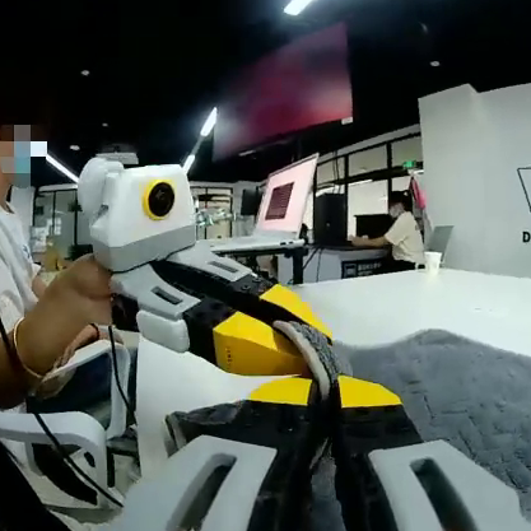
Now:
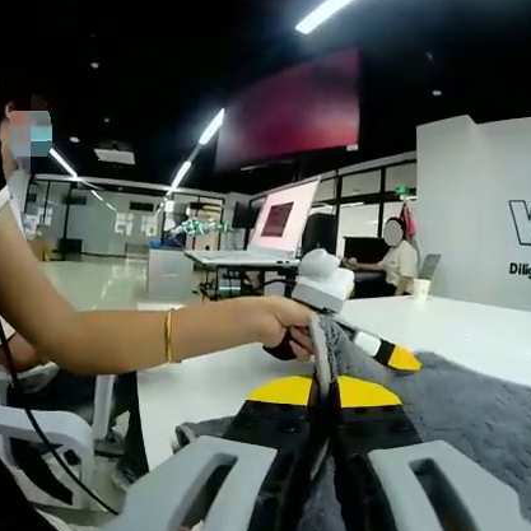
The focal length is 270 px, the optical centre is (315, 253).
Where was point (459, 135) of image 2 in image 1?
[461, 105]
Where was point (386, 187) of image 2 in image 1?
[393, 163]
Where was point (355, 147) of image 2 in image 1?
[350, 122]
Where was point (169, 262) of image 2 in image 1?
hidden
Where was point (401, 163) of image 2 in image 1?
[406, 137]
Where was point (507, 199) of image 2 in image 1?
[515, 167]
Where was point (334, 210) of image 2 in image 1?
[342, 189]
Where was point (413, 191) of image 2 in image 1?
[420, 165]
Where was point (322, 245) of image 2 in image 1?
[332, 224]
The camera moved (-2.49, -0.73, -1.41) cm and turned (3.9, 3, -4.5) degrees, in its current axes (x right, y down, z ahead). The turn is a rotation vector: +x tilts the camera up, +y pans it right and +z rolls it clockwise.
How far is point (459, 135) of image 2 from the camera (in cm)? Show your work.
In image 1: (461, 105)
Lens distortion: too large to triangulate
Estimated depth ≈ 249.5 cm
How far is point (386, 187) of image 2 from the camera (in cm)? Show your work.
In image 1: (393, 163)
Lens distortion: too large to triangulate
Estimated depth ≈ 412.8 cm
